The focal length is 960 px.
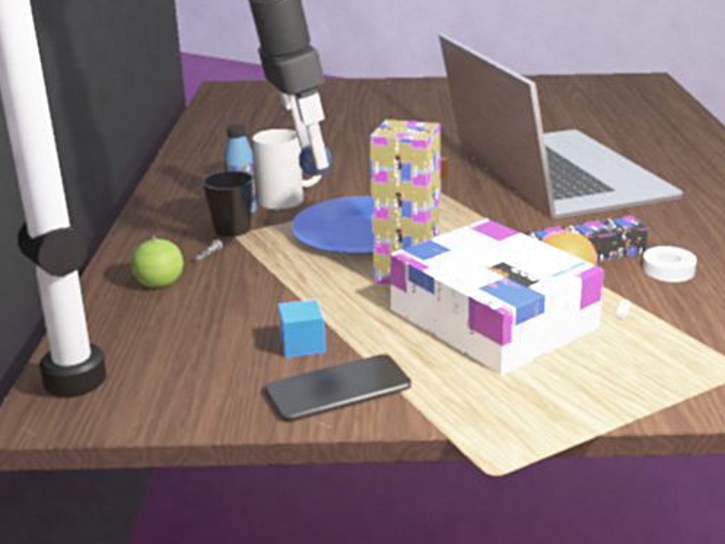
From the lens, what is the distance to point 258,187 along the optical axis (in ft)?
5.111

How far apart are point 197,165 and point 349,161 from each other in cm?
27.6

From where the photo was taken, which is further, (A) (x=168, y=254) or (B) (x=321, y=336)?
(A) (x=168, y=254)

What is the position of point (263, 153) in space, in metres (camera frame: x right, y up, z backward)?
(-0.157, 0.187, -1.519)

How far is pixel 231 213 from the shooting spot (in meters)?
1.436

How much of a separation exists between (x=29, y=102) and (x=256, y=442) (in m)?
0.408

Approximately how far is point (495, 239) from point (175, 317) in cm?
42.1

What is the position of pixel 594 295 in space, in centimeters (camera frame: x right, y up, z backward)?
(28.0, -2.8, -115.4)

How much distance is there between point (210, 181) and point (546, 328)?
0.602 m

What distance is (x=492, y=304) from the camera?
3.539ft

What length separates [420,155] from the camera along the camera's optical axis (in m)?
1.205

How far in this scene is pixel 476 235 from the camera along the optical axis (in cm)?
124.6

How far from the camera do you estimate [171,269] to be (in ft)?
4.234

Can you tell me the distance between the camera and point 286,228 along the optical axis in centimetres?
148.3

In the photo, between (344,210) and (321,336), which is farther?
(344,210)

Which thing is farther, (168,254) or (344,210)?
(344,210)

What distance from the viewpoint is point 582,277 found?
1129mm
